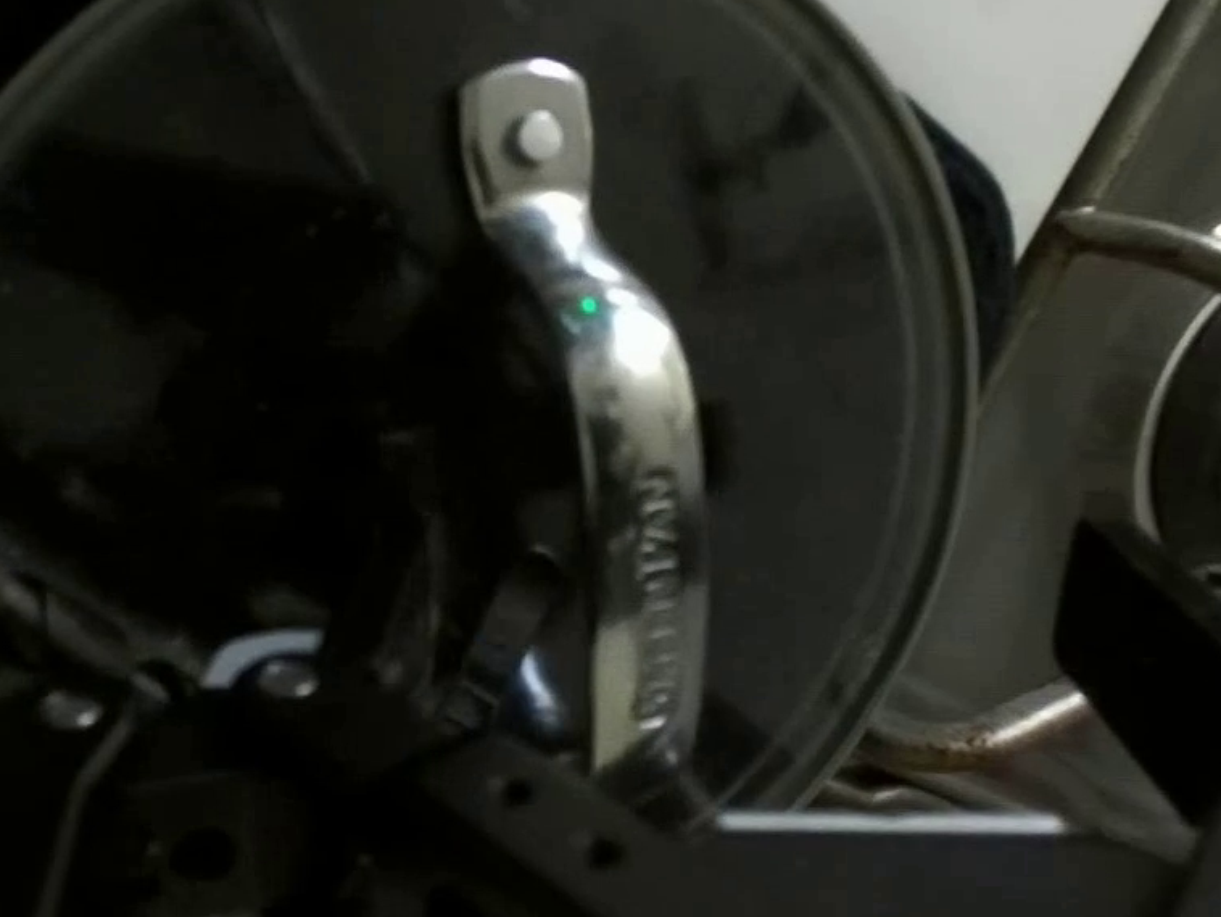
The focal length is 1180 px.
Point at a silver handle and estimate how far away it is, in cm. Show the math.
Pixel: (522, 100)
Opposite edges: (531, 59), (682, 759)
Size in pixels = sqrt((682 - 531)^2 + (759 - 59)^2) = 716 px
Physical size ≈ 8.6 cm
Depth = focal length * physical size / size in pixels = 1180 * 8.6 / 716 = 14.2 cm
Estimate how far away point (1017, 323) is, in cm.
22.2
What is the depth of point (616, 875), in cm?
8.0
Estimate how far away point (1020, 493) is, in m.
0.261
